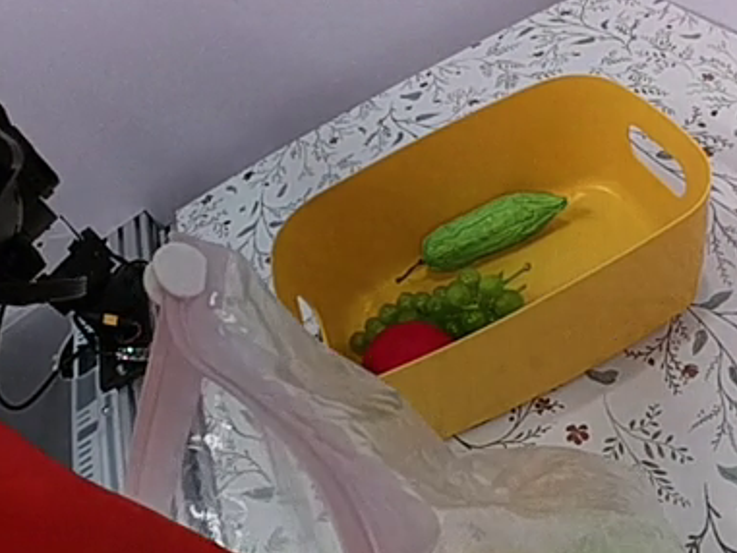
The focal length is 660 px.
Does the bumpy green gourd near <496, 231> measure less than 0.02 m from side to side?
no
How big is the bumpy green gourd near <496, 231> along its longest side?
Probably 0.135 m.
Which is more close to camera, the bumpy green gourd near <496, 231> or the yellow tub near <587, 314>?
The yellow tub is in front.
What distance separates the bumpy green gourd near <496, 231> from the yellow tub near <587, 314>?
Looks like 0.162 m.
